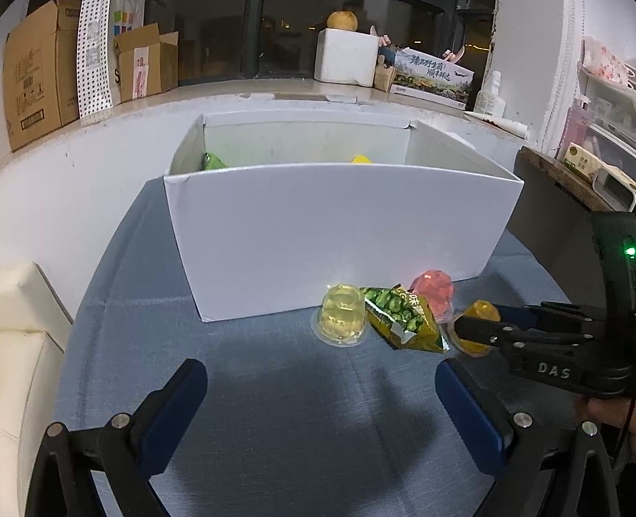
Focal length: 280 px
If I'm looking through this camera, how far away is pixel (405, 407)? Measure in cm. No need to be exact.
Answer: 16 centimeters
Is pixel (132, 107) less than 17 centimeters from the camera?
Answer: nope
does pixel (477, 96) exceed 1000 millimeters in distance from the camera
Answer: nope
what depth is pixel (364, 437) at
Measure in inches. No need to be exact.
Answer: 6 inches
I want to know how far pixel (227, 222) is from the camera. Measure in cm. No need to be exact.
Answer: 15 centimeters
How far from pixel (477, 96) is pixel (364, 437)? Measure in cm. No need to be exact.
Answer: 95 centimeters
